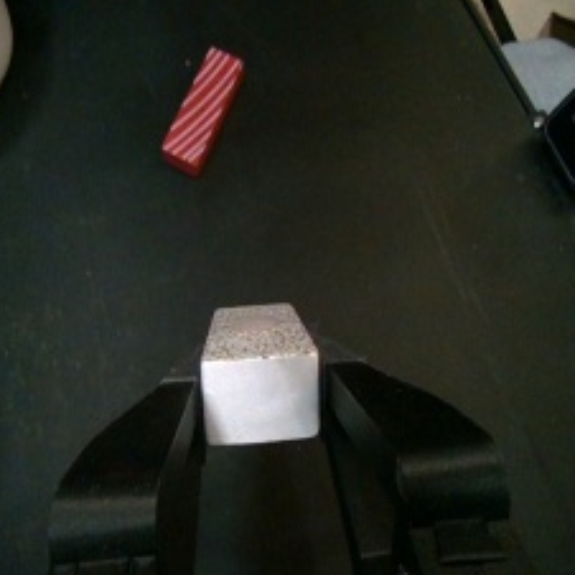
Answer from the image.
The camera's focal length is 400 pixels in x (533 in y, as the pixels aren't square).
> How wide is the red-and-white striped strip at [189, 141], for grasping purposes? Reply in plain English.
A grasp on the red-and-white striped strip at [189, 141] requires a jaw opening of about 3.0 centimetres.
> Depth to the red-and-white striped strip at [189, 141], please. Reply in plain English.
In this image, the depth of the red-and-white striped strip at [189, 141] is roughly 26.8 centimetres.
